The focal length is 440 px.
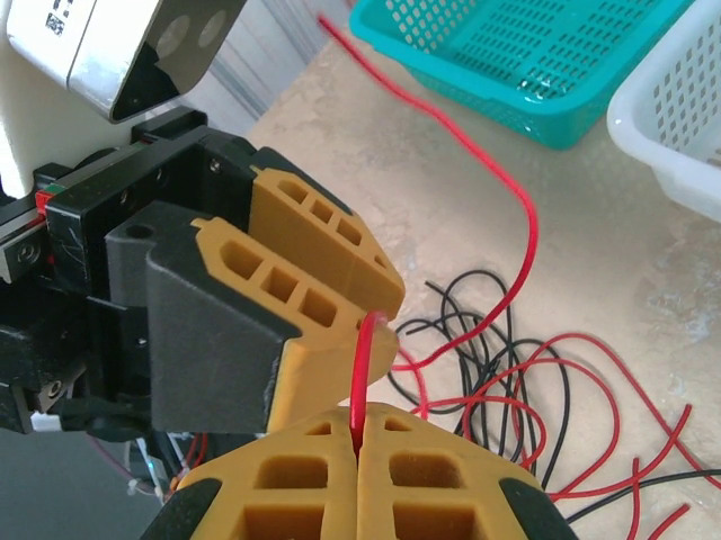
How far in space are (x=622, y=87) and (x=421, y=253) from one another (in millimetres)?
204

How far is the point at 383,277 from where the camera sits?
5.89 inches

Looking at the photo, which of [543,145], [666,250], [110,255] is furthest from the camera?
[543,145]

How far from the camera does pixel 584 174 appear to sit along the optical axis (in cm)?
37.9

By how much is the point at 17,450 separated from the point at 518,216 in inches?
26.71

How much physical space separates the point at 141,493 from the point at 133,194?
484mm

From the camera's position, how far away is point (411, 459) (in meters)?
0.072

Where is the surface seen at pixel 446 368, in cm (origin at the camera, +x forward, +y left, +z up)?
(36.8, -7.4, -8.4)

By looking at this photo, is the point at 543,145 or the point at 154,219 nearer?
the point at 154,219

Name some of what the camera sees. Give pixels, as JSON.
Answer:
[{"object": "red cable", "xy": [358, 383]}]

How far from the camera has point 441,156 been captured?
45.3 centimetres

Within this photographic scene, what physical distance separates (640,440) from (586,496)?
52 mm

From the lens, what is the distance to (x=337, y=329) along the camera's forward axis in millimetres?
113

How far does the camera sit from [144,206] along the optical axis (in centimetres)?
11.9

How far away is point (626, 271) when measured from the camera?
1.100ft

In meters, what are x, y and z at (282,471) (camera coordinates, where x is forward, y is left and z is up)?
(0.073, 0.013, -0.034)

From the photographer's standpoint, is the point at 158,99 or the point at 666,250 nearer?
the point at 158,99

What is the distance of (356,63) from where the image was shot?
0.566 m
